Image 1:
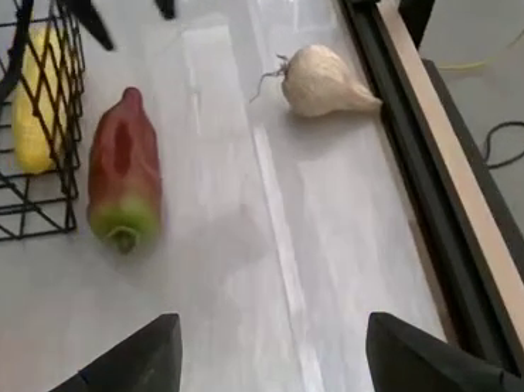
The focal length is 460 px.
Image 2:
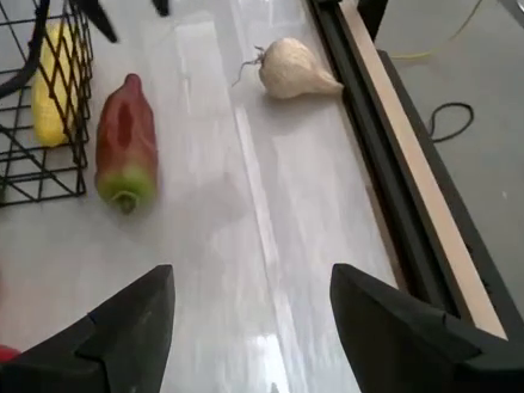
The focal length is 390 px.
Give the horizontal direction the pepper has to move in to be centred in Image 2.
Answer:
right
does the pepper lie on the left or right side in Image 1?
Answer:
left
